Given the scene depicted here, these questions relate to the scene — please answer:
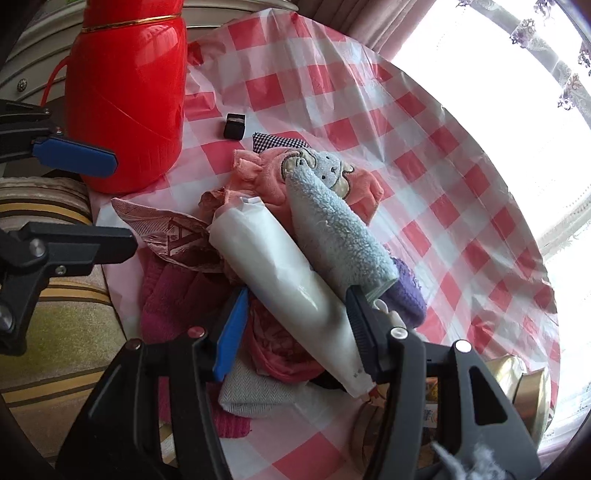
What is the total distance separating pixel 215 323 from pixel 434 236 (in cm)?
39.4

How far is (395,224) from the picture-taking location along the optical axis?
1.083 feet

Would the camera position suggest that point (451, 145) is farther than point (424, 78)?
No

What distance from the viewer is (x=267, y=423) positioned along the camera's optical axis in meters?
0.14

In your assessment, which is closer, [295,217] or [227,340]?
[227,340]

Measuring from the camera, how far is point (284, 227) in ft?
0.55

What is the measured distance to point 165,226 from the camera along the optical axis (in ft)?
0.55

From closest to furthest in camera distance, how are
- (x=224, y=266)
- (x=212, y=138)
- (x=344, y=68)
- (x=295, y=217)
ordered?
(x=295, y=217) → (x=224, y=266) → (x=212, y=138) → (x=344, y=68)

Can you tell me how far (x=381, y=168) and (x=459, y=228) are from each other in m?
0.20

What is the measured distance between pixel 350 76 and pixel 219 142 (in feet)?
0.93

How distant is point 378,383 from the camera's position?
0.06 m

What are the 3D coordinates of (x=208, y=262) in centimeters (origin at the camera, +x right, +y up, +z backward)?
(-7.3, -2.0, -18.1)

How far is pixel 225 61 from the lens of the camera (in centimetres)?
26.1

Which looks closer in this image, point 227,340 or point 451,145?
point 227,340

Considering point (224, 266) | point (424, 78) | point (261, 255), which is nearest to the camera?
point (261, 255)

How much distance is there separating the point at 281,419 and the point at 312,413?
0.094ft

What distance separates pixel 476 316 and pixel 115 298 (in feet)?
1.70

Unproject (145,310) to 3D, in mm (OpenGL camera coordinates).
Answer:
(-109, -52, -133)

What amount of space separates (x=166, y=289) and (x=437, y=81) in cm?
68.2

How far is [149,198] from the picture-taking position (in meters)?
0.19

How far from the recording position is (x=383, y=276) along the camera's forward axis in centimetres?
11.4

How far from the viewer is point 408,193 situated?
384mm

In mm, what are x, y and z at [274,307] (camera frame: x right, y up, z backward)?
(-12, -37, -120)
